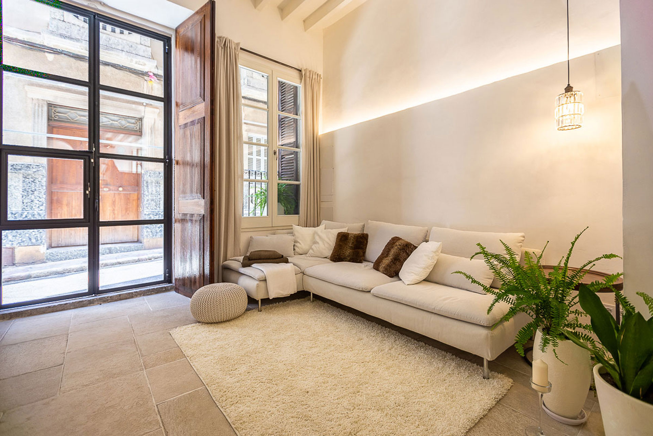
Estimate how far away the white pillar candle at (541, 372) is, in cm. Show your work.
Edge pixels: (540, 358), (540, 386)
Real size ≈ 11.7 cm
Apparent size = 386 − 358 = 28 px
Focal length ≈ 290 px
Distance = focal length × real size ÷ apparent size = 290 × 11.7 ÷ 28 = 121.2 cm
